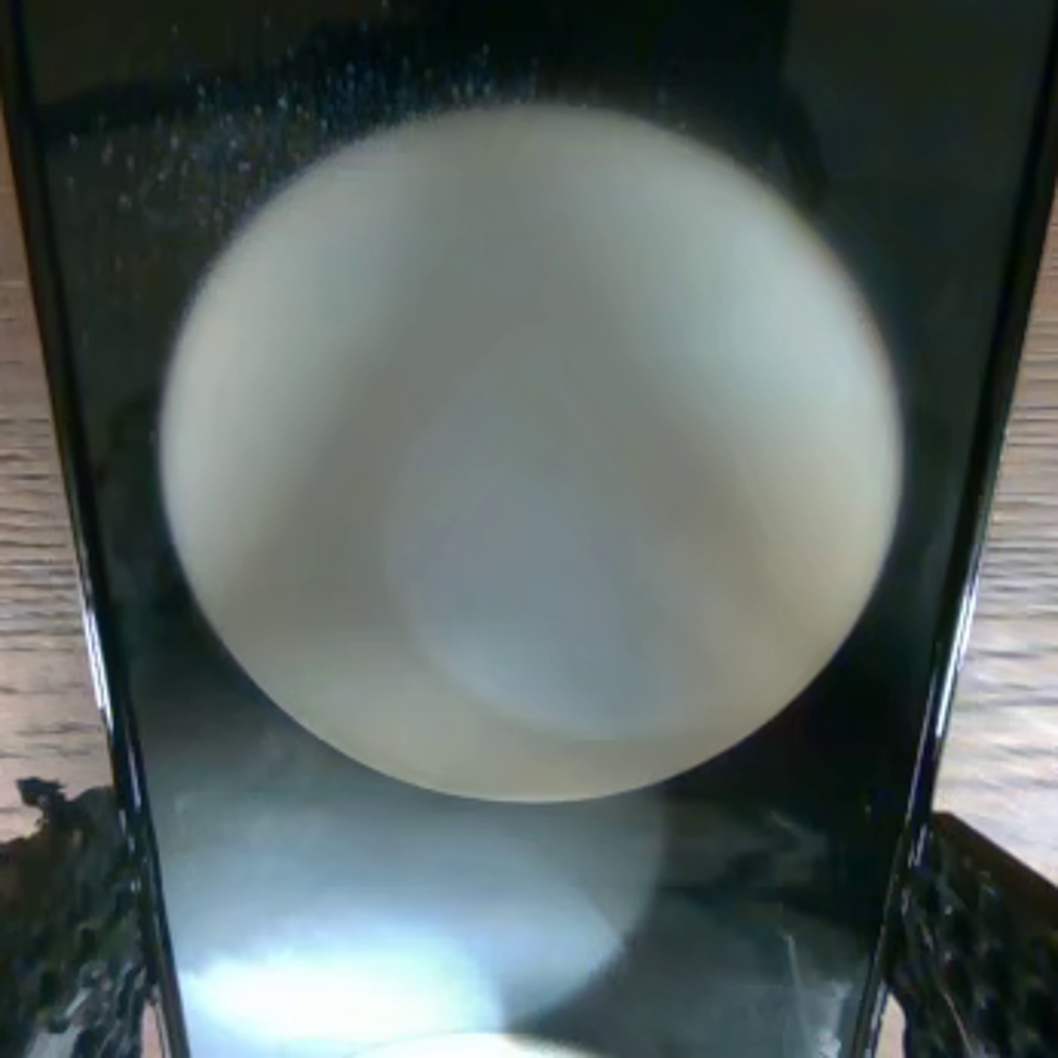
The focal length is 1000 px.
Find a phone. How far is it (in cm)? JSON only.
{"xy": [643, 921], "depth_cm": 9.2}
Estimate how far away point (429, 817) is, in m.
0.088
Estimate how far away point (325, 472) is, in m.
0.075
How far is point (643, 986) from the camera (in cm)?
9.5
